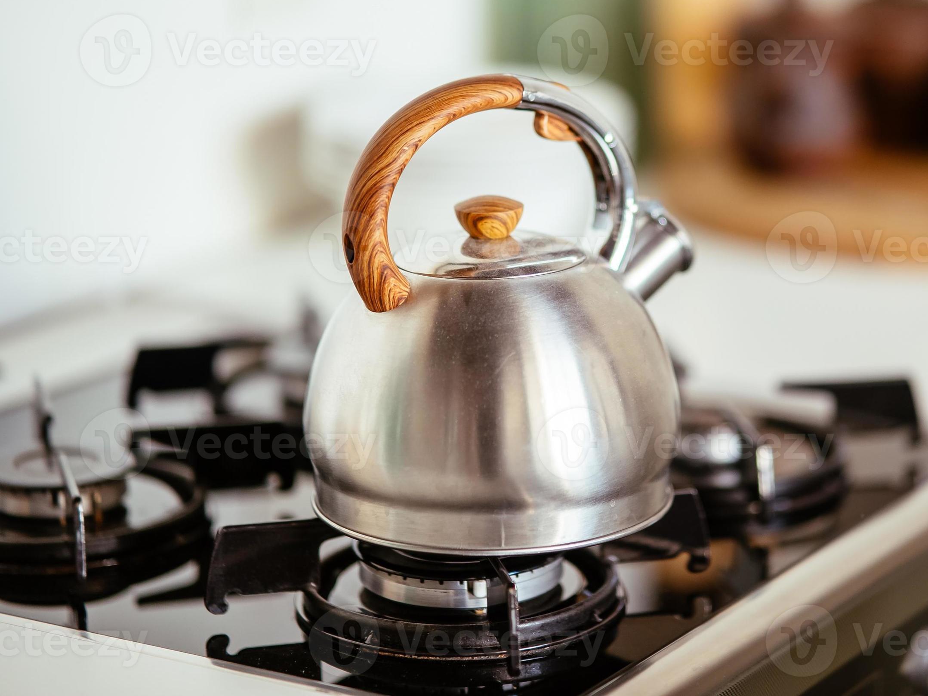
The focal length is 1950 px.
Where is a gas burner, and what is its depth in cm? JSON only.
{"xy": [462, 628], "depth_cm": 92.2}
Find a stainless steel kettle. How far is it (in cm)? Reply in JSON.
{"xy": [496, 355], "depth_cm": 89.4}
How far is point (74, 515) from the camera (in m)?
0.986
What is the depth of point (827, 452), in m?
1.139
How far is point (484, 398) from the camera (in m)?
0.890
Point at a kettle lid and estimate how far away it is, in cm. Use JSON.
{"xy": [496, 245], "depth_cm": 94.1}
